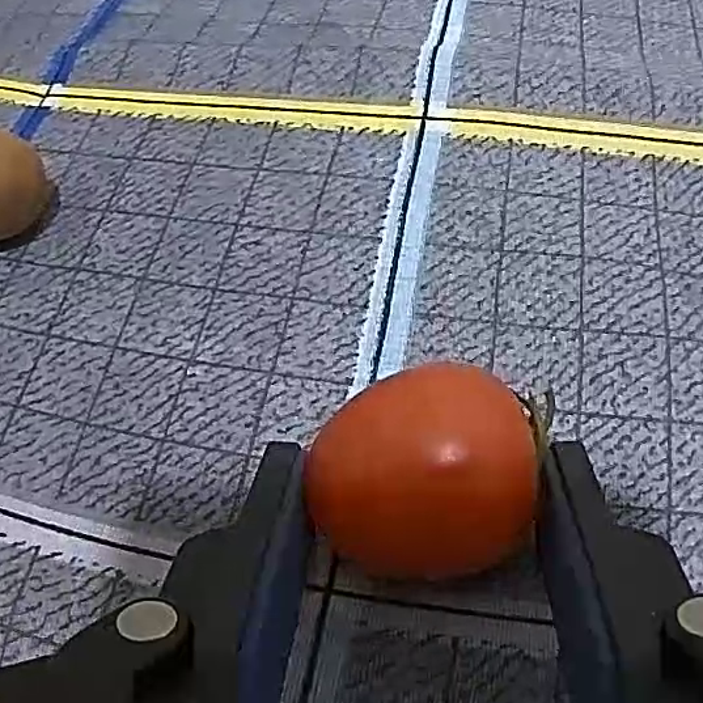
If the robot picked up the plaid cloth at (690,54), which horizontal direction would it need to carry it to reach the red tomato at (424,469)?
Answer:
left
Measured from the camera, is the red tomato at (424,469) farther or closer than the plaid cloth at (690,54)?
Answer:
closer
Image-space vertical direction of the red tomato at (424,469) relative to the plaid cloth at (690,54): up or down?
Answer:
down
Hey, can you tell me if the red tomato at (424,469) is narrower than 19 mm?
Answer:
no
